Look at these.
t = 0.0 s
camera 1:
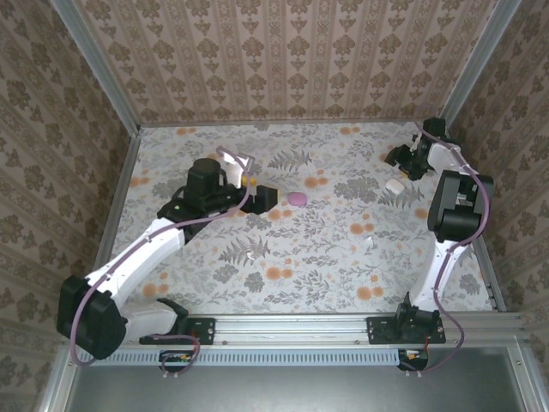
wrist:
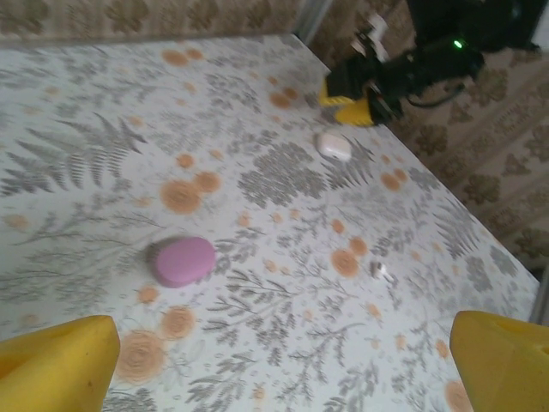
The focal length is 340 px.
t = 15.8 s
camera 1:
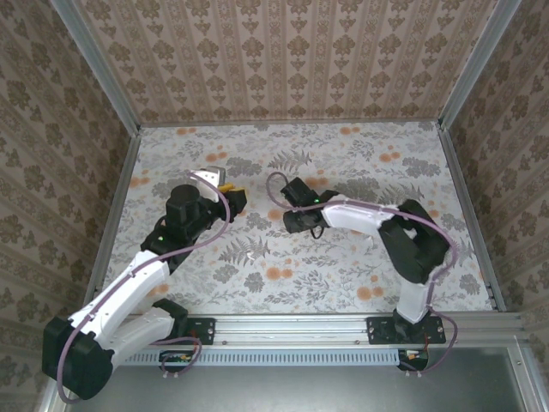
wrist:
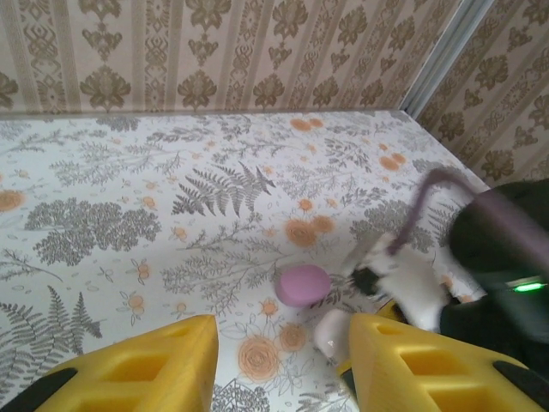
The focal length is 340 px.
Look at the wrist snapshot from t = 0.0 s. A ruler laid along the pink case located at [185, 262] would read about 6.0cm.
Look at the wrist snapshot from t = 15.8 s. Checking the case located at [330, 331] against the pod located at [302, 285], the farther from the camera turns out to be the pod.
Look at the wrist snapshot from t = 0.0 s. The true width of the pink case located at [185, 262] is 4.2cm.
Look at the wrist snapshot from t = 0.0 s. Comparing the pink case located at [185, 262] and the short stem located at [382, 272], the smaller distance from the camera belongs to the pink case.
